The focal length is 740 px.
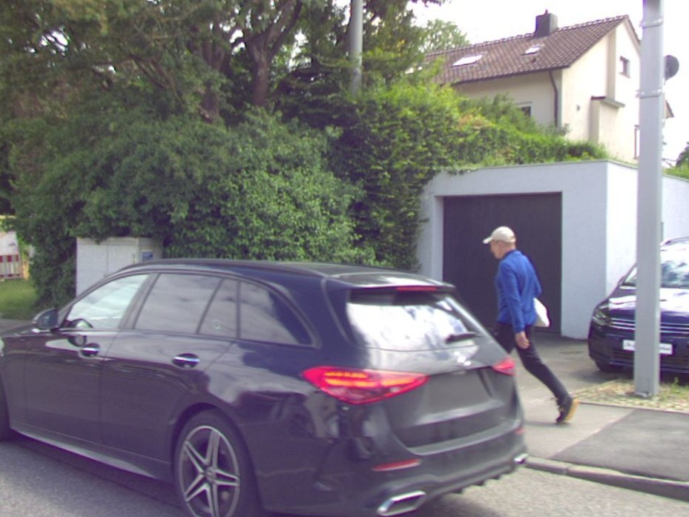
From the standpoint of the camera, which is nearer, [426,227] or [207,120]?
[207,120]

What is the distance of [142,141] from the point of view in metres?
11.5

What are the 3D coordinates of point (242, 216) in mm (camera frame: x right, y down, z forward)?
(-1582, -629, 11414)

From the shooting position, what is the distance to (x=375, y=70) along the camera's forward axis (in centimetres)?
1387

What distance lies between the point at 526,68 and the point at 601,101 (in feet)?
10.9

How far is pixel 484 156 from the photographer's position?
48.9 feet

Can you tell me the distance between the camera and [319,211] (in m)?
12.4

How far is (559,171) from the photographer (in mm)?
12595

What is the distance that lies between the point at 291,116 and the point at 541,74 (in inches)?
594

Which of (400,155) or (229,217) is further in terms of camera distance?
(400,155)

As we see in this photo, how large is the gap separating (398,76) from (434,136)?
1.90 meters

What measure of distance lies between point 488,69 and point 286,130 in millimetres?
16720

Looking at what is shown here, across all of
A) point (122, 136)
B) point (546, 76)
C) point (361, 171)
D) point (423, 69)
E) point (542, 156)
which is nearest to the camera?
point (122, 136)

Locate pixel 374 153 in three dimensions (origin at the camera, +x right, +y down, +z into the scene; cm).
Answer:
(53, -186, 1345)

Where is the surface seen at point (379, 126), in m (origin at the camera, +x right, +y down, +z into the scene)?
(0.62, -2.34, 13.51)

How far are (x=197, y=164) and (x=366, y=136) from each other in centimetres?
362

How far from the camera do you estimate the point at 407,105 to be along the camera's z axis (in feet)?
45.0

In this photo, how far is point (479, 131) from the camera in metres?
15.7

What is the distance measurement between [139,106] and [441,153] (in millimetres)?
5943

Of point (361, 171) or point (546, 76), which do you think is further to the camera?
point (546, 76)

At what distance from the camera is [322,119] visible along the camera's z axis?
47.5 ft

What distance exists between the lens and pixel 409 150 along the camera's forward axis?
14.0 meters

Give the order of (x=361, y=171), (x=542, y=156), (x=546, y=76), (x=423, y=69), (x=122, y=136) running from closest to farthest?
(x=122, y=136), (x=361, y=171), (x=542, y=156), (x=423, y=69), (x=546, y=76)
